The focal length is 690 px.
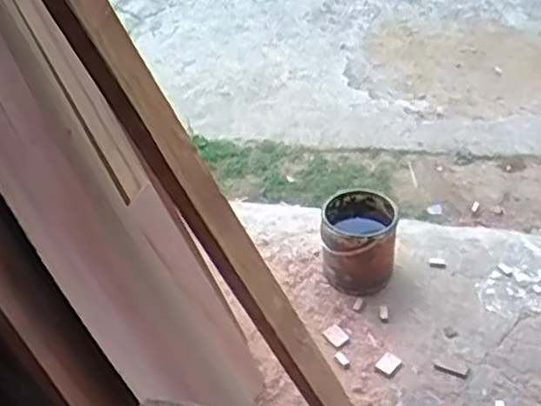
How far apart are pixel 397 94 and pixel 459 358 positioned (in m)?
1.342

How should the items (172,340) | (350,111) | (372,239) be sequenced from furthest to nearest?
(350,111) → (372,239) → (172,340)

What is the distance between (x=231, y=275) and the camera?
3.499ft

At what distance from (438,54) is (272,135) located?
3.016ft

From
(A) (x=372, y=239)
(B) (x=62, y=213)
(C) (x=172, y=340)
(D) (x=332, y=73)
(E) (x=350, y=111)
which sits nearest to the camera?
(B) (x=62, y=213)

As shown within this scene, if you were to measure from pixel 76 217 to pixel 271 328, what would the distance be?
39.2cm

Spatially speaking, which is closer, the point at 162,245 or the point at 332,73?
the point at 162,245

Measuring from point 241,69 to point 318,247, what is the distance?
47.17 inches

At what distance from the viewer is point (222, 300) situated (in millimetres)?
1350

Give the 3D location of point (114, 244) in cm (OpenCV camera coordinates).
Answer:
(-22.3, 5.9, 99.8)

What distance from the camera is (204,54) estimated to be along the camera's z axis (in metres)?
2.908

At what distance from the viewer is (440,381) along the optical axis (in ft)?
4.733

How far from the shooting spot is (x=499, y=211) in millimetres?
1972

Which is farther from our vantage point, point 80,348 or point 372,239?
point 372,239

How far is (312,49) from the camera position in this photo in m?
2.841

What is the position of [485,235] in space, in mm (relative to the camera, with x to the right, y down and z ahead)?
(568, 86, 1810)

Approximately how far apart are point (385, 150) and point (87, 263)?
4.796ft

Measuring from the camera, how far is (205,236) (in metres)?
1.028

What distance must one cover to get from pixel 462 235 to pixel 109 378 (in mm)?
1142

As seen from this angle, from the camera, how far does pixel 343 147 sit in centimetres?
224.8

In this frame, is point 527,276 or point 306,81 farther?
point 306,81

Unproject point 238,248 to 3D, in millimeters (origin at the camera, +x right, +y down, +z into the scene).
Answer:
(-50, 72, 1087)

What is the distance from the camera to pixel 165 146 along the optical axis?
95.7 cm
